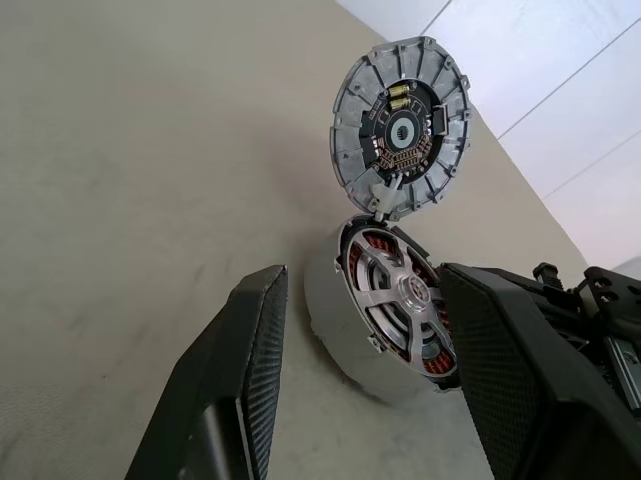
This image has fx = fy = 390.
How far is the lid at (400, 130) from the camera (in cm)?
19.3
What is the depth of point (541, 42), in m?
0.78
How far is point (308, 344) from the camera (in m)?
0.17
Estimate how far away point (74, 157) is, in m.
0.15
